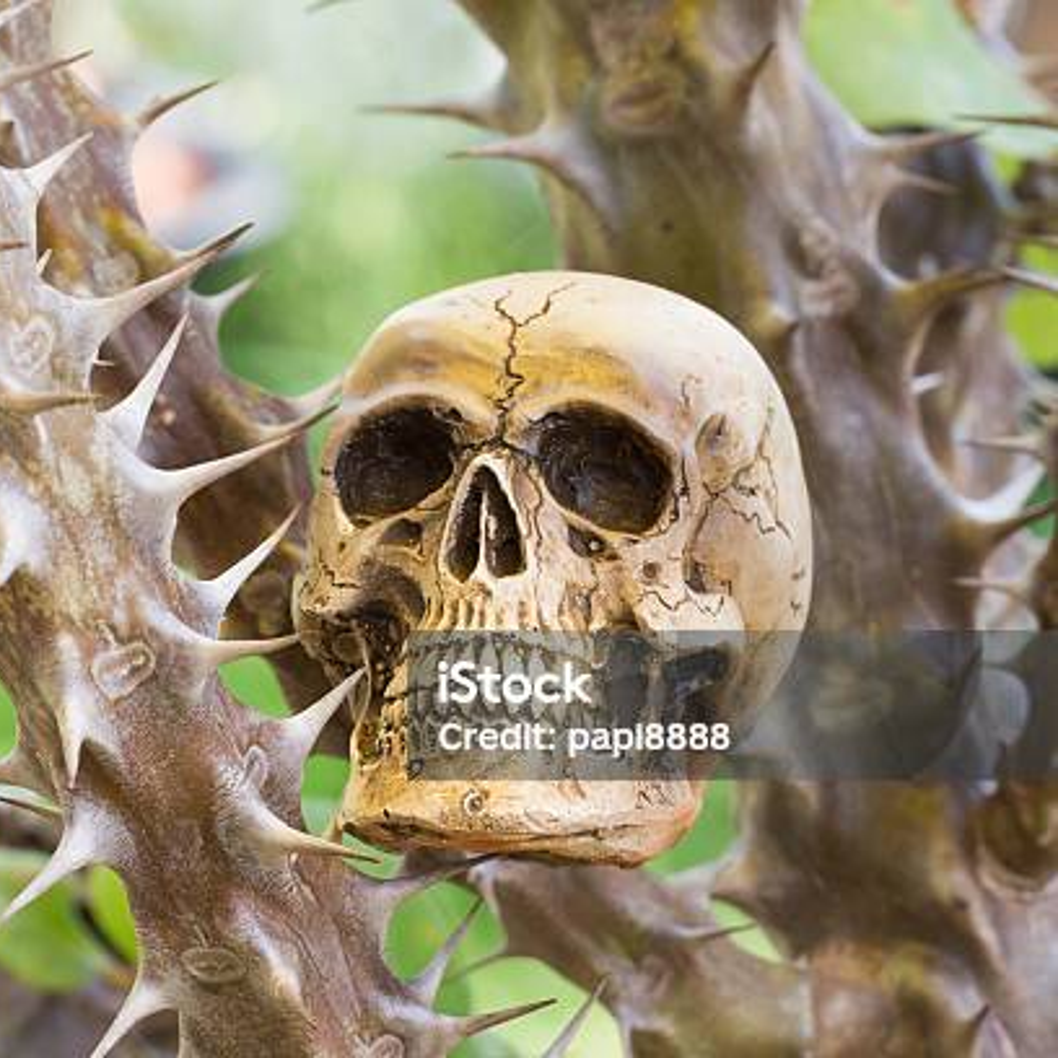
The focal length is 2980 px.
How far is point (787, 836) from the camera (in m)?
0.37
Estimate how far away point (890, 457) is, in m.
0.36
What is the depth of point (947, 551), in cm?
36.0
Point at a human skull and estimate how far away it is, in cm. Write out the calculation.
Pixel: (551, 532)
Edges: (442, 844), (639, 283)
Apparent size = √((639 - 442)² + (844 - 283)²) = 595 px
Real size ≈ 6.4 cm
Depth = focal length · real size / apparent size = 2980 · 6.4 / 595 = 32.1 cm
